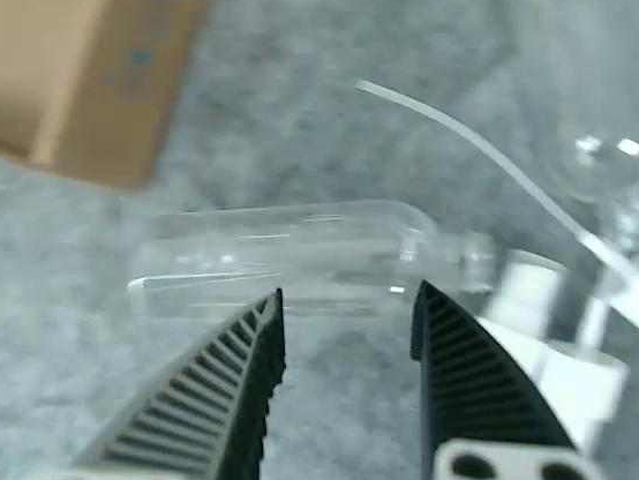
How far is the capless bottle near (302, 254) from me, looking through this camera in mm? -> 191 mm
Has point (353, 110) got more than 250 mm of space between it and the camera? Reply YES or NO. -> NO
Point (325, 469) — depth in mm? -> 196 mm
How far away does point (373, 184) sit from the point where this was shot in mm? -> 186 mm
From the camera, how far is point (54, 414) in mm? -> 219 mm
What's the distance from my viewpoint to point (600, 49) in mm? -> 170 mm
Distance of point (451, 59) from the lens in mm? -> 179 mm
